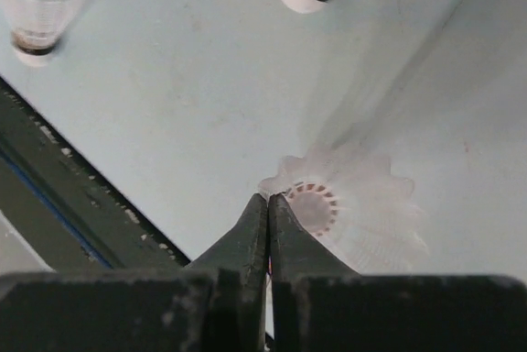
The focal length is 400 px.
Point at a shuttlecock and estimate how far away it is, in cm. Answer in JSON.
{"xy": [359, 220], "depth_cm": 21.0}
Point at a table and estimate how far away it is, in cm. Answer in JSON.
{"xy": [519, 115], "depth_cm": 16.8}
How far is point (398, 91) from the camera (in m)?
0.19
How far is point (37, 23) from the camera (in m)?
0.25
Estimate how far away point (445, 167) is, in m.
0.19
